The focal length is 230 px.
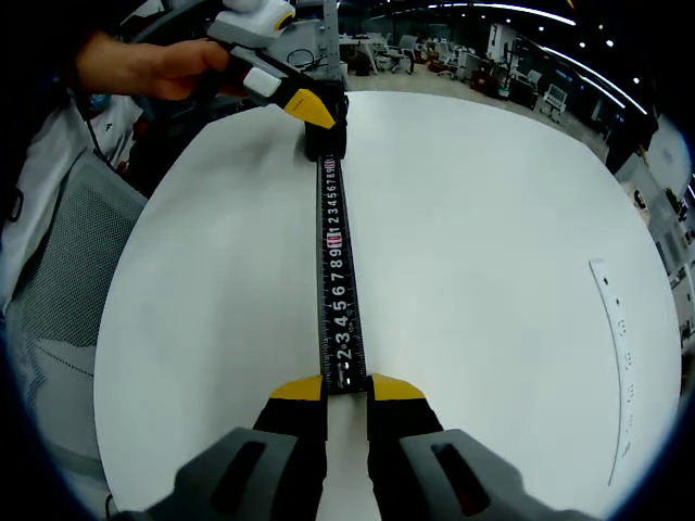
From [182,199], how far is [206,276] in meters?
0.143

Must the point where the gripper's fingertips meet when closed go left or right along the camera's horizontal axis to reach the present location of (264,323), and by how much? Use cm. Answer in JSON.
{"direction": "left", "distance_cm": 6.3}

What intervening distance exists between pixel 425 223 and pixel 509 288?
0.295 feet

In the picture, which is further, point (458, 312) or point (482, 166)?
point (482, 166)

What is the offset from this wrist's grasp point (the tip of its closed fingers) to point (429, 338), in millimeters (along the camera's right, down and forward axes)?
(46, -16, 12)

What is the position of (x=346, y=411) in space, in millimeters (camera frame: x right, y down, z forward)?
(-3, 85, 116)

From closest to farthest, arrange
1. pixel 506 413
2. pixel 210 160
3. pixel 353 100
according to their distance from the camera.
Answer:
pixel 506 413 < pixel 210 160 < pixel 353 100

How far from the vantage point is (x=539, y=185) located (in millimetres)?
222

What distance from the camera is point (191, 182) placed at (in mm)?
240

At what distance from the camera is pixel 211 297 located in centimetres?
15.5

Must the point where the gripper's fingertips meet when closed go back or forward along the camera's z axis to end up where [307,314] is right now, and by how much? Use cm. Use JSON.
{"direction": "forward", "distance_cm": 2.3}

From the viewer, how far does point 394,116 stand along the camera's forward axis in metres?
0.301

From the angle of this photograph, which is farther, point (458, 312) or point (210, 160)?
point (210, 160)

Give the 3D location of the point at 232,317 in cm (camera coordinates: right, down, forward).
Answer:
(-8.6, 3.6, 14.8)

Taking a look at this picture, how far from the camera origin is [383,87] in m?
2.494

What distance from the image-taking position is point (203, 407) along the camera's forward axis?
113mm

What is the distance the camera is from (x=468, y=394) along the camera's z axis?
11.6 centimetres

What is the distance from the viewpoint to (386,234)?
7.06 inches

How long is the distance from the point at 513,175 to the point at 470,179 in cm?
8.2

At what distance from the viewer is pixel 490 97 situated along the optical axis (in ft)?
8.701

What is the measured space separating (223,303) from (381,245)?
0.129 meters

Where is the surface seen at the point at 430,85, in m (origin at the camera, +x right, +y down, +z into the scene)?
(1.257, -2.913, 2.662)

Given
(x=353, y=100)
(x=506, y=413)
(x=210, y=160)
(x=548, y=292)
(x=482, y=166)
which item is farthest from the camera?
(x=353, y=100)

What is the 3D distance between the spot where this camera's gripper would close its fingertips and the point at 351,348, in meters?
0.021

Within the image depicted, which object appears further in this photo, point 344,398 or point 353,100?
point 353,100

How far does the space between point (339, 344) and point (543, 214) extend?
26.2cm

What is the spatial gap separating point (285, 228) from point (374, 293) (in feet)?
0.305
